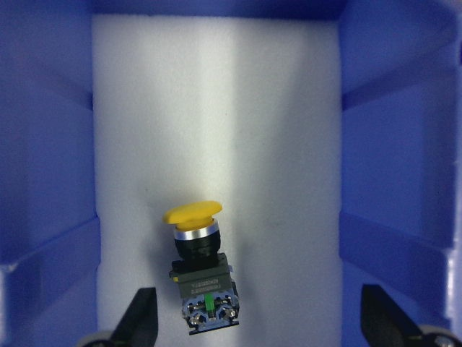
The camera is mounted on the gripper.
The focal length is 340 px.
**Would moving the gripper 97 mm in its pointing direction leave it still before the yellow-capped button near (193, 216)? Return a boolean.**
False

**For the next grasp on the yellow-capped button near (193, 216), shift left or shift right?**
Left for the yellow-capped button near (193, 216).

